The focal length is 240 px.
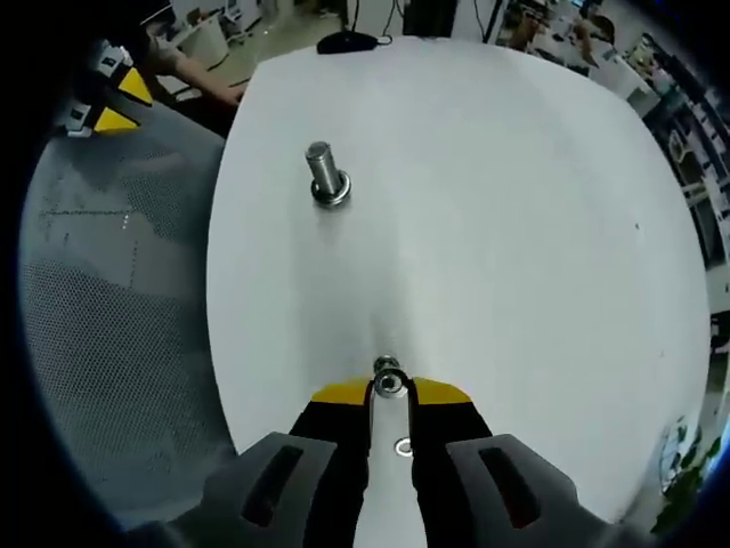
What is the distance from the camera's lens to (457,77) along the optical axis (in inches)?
10.94

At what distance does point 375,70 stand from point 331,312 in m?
0.364

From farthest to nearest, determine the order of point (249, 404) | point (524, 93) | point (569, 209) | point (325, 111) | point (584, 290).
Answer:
point (524, 93) → point (325, 111) → point (569, 209) → point (584, 290) → point (249, 404)

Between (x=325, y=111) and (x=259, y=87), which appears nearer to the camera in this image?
(x=325, y=111)

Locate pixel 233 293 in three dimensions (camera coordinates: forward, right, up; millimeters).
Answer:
(201, -145, -20)

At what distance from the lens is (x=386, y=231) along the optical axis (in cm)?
21.4

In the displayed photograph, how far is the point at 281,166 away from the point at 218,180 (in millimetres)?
92

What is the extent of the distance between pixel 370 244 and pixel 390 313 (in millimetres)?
62

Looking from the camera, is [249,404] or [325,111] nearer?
[249,404]

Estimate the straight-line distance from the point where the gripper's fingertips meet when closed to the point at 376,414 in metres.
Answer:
0.082

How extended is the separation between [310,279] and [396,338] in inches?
3.51

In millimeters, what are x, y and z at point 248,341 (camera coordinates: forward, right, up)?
(191, -124, -63)

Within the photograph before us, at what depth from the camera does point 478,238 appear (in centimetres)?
21.2

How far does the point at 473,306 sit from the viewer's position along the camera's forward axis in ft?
0.650

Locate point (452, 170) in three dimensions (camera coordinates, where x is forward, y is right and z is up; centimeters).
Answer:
(23.0, 7.3, 10.8)

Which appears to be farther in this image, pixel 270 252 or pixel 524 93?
pixel 524 93

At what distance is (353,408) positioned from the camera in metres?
0.078

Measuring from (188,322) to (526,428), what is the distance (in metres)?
0.370

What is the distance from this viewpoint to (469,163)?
0.232 metres

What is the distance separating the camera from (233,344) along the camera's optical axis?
19.0cm

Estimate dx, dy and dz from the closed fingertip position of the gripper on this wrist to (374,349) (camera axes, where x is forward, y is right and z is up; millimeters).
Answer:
(63, -18, -7)

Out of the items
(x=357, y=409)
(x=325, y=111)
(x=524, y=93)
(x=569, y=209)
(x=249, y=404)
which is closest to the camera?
(x=357, y=409)

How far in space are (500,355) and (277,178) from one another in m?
0.283

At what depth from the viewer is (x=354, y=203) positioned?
0.220 metres

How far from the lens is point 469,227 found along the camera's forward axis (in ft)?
0.704

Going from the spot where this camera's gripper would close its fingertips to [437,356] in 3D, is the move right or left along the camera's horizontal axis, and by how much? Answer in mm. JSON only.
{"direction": "right", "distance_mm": 34}

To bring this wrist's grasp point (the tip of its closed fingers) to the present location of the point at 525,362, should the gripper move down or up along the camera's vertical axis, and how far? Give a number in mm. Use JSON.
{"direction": "down", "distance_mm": 28}
